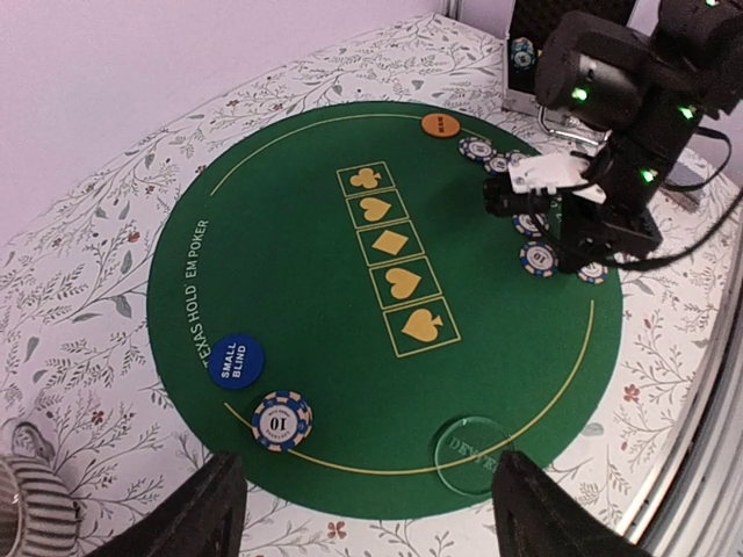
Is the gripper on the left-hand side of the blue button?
Nope.
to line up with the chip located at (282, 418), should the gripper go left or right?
left
